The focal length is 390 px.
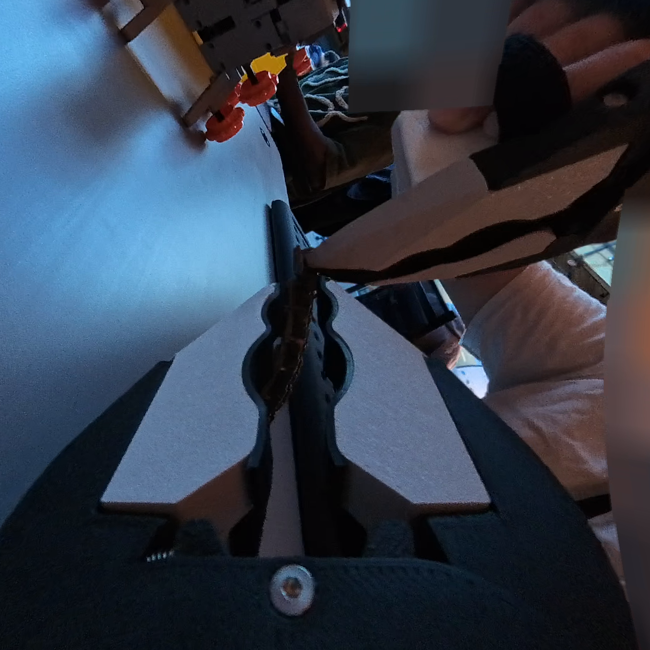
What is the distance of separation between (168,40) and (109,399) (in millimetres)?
363

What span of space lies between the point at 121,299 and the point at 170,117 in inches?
7.62

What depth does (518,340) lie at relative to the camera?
406 mm

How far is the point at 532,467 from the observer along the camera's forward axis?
72 mm

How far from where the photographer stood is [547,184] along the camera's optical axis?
0.12 m

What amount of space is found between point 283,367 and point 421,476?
0.08m

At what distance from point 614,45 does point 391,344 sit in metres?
0.13

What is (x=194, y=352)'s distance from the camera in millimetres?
96

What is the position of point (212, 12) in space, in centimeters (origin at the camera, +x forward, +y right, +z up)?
(28.4, -8.4, 23.4)

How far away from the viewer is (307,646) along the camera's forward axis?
0.05 m

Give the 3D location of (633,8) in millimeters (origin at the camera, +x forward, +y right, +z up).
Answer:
(130, 99, 102)

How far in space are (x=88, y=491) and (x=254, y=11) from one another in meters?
0.33

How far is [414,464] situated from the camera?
0.07m

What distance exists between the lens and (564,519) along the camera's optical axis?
64 mm

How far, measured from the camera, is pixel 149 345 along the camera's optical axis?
0.512 feet

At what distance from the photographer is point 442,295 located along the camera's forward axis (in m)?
1.92

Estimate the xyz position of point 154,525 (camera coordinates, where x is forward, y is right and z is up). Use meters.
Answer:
(0.060, -0.027, -0.032)
